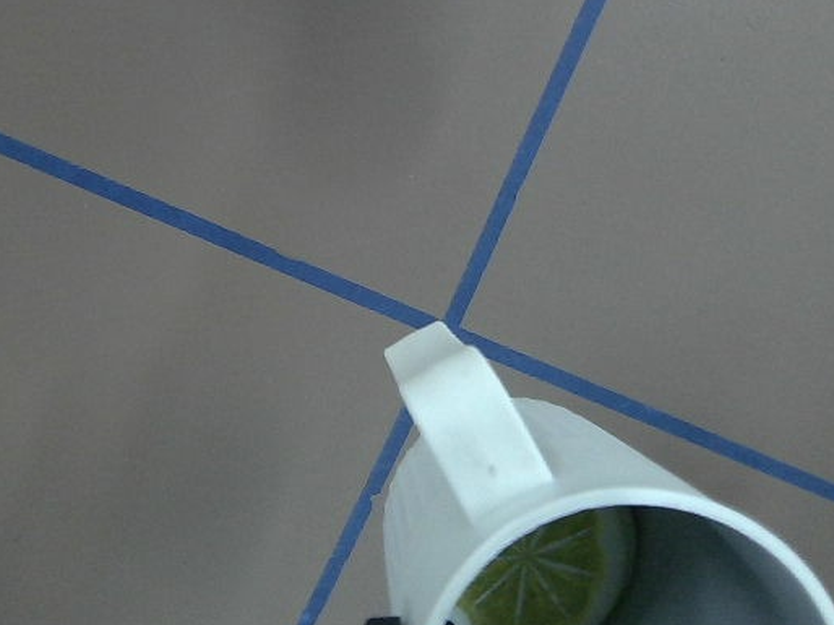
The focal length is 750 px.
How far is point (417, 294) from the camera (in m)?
0.400
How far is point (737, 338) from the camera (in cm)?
41.4
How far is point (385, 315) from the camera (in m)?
0.401
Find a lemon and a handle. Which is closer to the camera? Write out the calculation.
Lemon: at (557, 581), depth ≈ 20.7 cm
Handle: at (477, 439), depth ≈ 14.6 cm
Depths: 14.6 < 20.7
Closer to the camera: handle
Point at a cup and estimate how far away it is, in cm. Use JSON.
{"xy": [498, 465], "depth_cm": 14.2}
